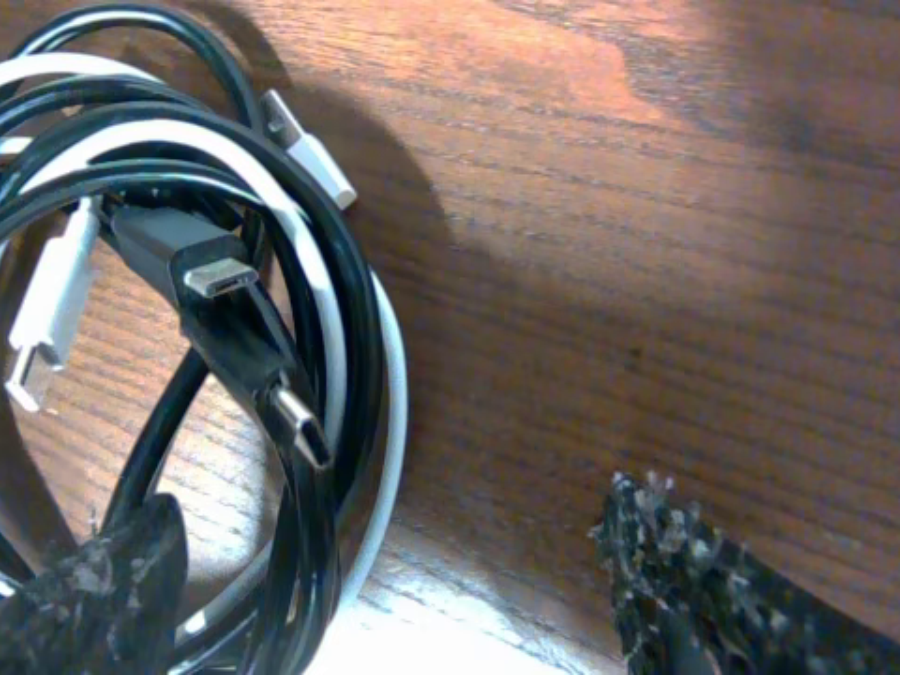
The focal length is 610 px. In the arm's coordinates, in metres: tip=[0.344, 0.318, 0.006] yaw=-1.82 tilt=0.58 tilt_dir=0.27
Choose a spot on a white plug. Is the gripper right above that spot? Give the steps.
White plug: at (40, 334)
Spot straight below the gripper: (394, 543)
Offset right in the picture ~ -0.064 m
Offset up in the picture ~ 0.035 m
Picture right, in the arm's axes = (cos(yaw), sin(yaw)) = (cos(-1.82), sin(-1.82)) = (-0.247, -0.969)
Picture up, in the arm's axes = (-sin(yaw), cos(yaw)) = (0.969, -0.247)
Move = offset right * picture right + offset up * picture up = -0.064 * (-0.247, -0.969) + 0.035 * (0.969, -0.247) = (0.050, 0.053) m
New position = tip + move = (0.344, 0.318) + (0.050, 0.053) = (0.394, 0.371) m
Distance to move = sqrt(0.050**2 + 0.053**2) = 0.073 m
Lined up (within 0.02 m)? 0.073 >= 0.02, so no
